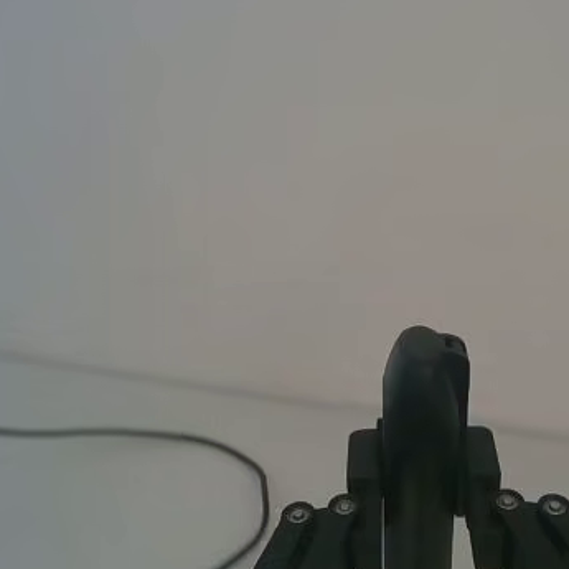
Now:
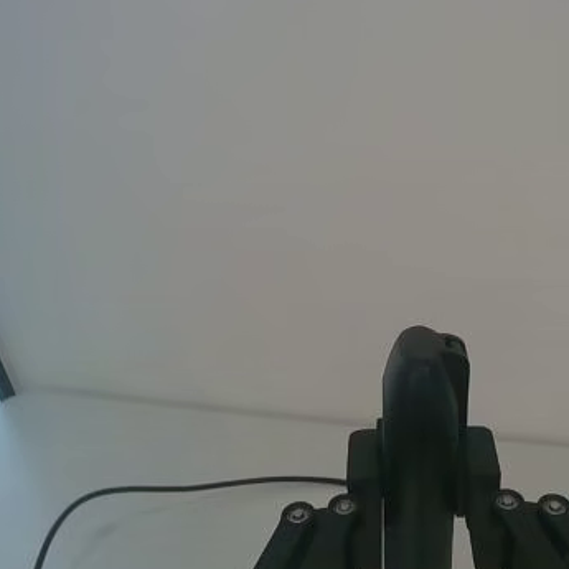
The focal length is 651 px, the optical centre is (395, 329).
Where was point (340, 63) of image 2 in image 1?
[243, 42]
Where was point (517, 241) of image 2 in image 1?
[384, 231]
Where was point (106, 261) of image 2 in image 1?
out of view
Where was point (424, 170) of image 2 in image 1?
[309, 155]
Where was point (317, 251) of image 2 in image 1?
[194, 215]
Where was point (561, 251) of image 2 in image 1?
[421, 245]
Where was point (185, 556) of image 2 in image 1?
[28, 493]
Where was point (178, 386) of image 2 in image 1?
[22, 336]
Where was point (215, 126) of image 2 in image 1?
[105, 76]
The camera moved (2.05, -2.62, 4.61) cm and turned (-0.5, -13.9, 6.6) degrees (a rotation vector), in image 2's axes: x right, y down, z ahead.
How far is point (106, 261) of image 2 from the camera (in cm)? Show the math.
Match in image 1: out of view, so can't triangulate
Depth ≈ 67.6 cm
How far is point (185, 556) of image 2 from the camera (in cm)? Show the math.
Match in image 1: (28, 493)
Lens distortion: small
Corrected for the turn = (28, 493) rotated by (0.5, 13.9, -6.6) degrees = (233, 501)
Parallax in y = 501 - 556 = -55 px
Pixels from centre = 501 - 329 = 172 px
Depth = (focal length × move down - pixels from centre × move ahead) / parallax = (651 × (-2.62) - 172 × 4.61) / (-55) = (-1705.62 - 792.92) / (-55) = -2498.54 / (-55) = 45.4 cm
